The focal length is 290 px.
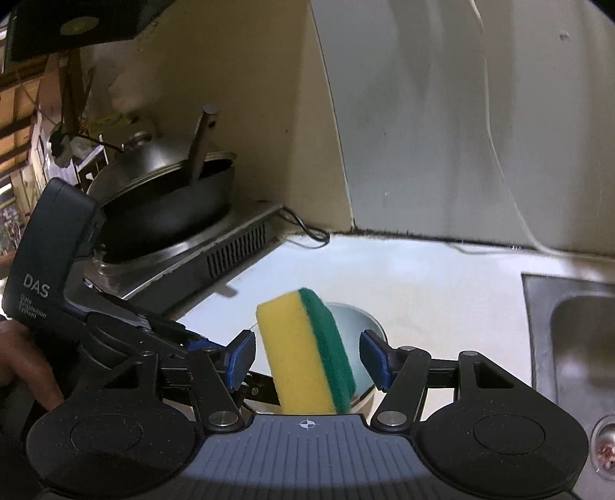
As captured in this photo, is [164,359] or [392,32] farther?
[392,32]

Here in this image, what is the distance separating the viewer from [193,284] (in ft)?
1.318

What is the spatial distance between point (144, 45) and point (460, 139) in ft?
2.687

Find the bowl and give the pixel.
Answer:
[357,319]

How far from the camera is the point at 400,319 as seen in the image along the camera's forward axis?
0.295 metres

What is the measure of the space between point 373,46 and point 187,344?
449 millimetres

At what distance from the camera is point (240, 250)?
47.1cm

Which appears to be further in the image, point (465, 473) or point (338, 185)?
point (338, 185)

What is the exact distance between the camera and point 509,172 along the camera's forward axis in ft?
1.050

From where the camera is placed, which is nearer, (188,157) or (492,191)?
(188,157)

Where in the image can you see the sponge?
(296, 354)

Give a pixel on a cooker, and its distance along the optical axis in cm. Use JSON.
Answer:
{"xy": [230, 246], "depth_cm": 44.6}

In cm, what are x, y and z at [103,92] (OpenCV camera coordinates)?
(-75.7, -64.2, 71.3)

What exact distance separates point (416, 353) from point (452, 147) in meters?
0.372

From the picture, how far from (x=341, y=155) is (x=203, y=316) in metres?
0.335

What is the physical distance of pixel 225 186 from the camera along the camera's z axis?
422mm

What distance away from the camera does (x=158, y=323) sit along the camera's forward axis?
0.634 feet

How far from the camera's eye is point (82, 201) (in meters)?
0.093

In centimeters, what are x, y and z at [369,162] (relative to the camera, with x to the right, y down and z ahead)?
(10.0, -16.8, 43.7)

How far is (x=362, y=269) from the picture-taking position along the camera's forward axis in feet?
1.334

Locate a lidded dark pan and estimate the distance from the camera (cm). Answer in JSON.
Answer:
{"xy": [165, 208], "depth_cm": 33.8}
